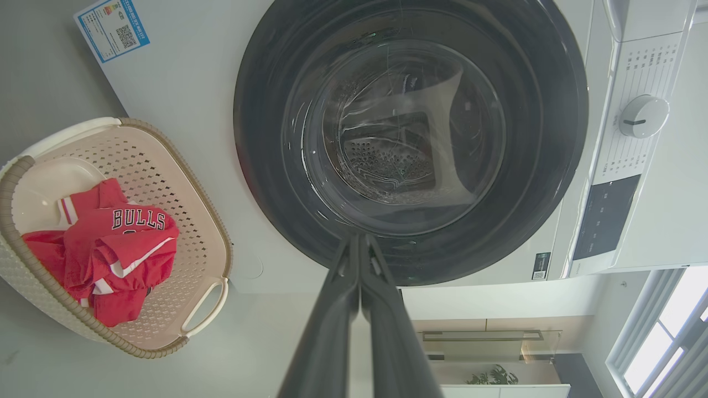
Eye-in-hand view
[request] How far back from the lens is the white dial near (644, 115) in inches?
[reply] 10.4 inches
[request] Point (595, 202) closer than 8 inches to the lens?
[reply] no
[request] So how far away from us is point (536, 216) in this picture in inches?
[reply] 12.9 inches
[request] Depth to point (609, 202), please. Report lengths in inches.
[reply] 13.1 inches
